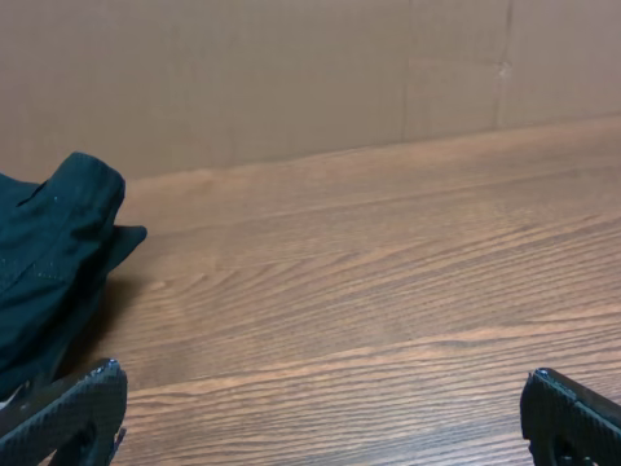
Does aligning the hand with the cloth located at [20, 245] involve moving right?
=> No.
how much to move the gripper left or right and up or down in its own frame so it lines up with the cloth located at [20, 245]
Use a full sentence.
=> Aligning the claw with the cloth located at [20, 245] in the end effector's frame takes 19.1 cm to the left and 4.8 cm down.
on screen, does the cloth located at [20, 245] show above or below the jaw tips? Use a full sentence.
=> The cloth located at [20, 245] appears above the jaw tips in the photo.
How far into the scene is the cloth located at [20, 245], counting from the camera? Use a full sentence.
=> The cloth located at [20, 245] lies at roughly 25.9 cm from the camera.
